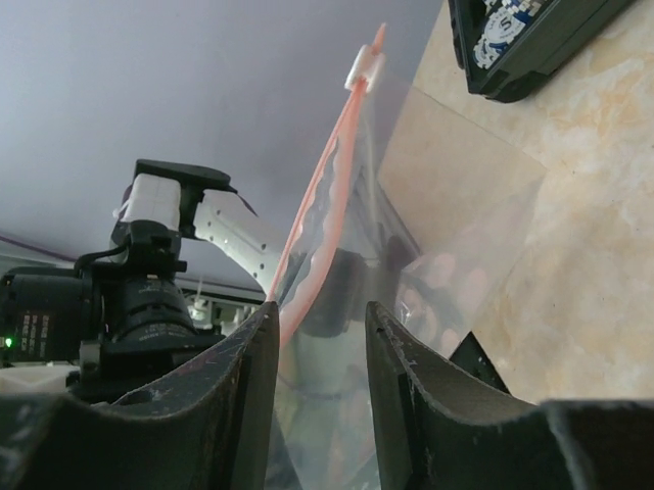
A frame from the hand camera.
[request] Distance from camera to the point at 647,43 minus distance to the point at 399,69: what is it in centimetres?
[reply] -38
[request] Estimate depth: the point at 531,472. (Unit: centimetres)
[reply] 4
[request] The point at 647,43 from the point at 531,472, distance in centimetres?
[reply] 35
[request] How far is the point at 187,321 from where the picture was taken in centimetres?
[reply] 30
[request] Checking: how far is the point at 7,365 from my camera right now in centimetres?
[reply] 27
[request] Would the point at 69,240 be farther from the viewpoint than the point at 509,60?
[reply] yes
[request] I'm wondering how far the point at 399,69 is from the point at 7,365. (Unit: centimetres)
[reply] 61
